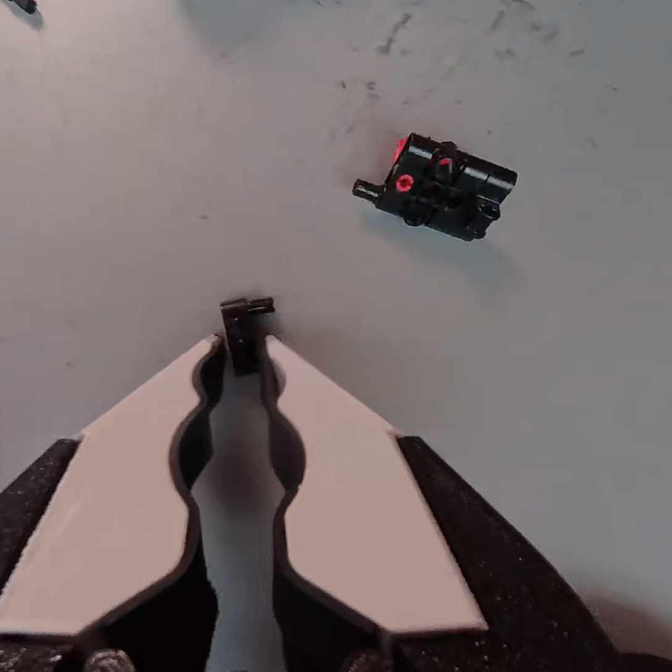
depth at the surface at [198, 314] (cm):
15
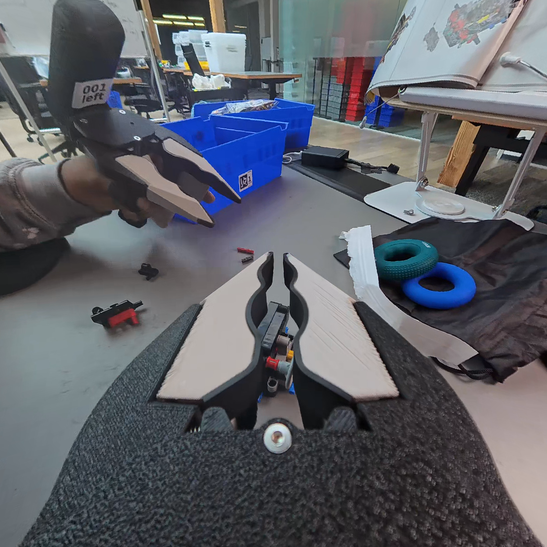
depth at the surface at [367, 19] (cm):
365
